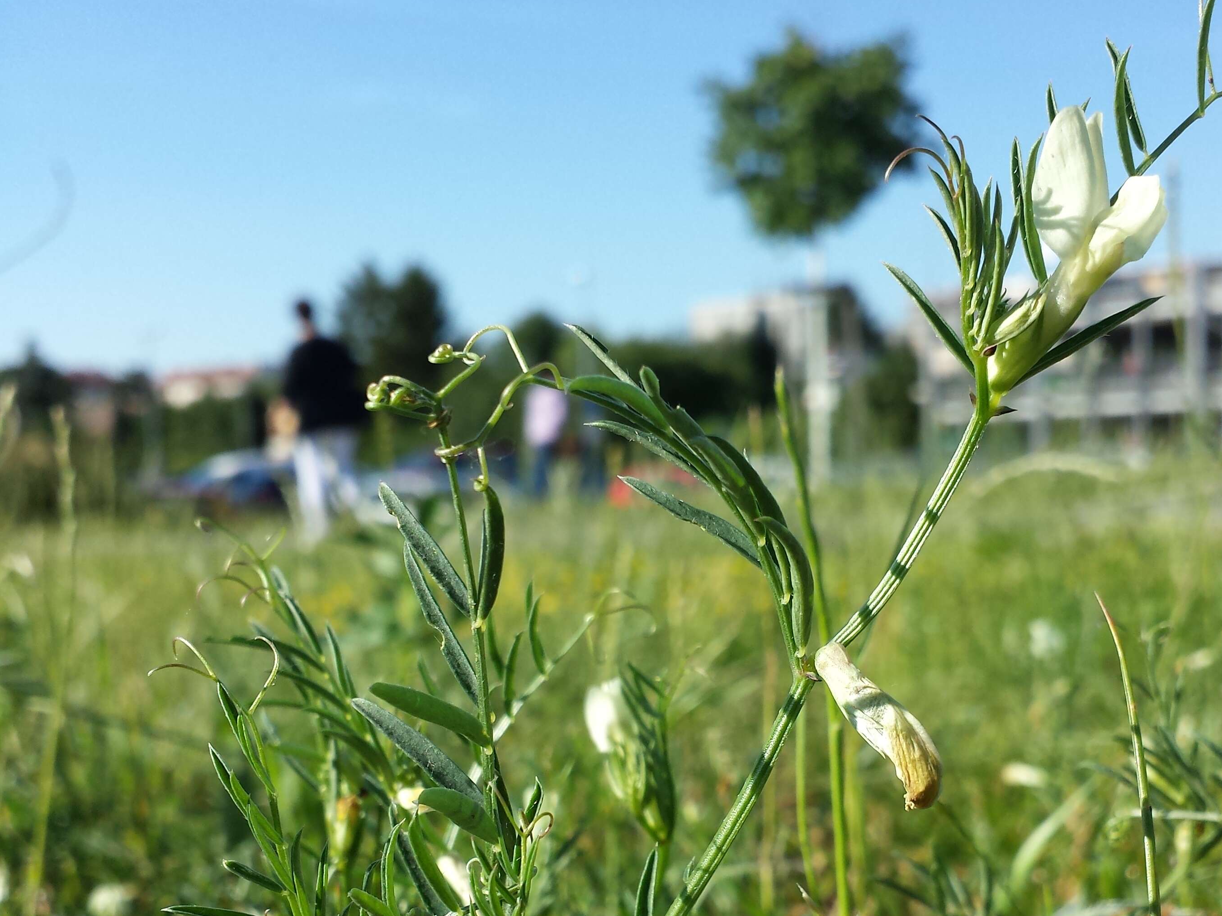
Now find how far the vetch plant @ (x=479, y=876) is from the flower bud @ (x=1075, y=239). No need to be exact.
around 4 in
Need the closer of the surface at (x=625, y=723) and the vetch plant @ (x=479, y=876) to the camera.
the vetch plant @ (x=479, y=876)
So how far away from us is the green stem @ (x=789, y=714) in this picture? No need to be exact.
around 8 in
